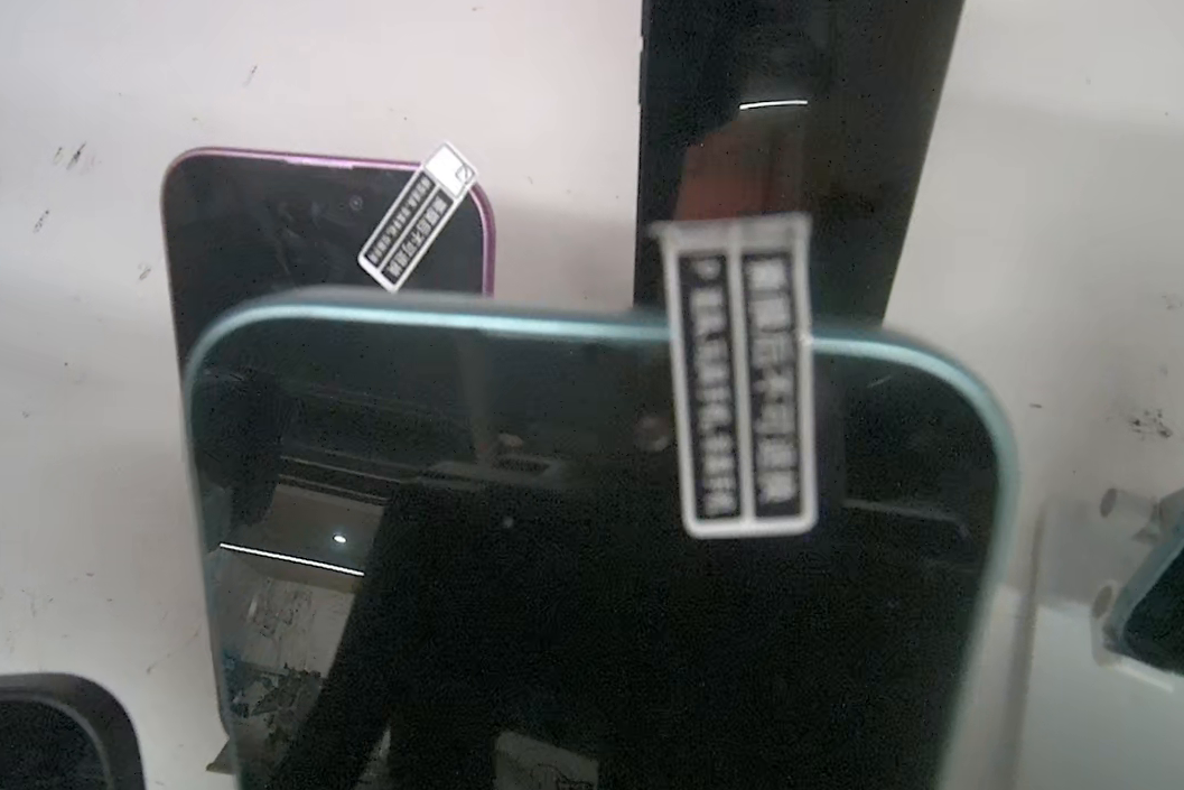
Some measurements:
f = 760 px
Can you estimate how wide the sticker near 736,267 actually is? approx. 1.1 cm
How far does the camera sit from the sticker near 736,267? approx. 5.8 cm
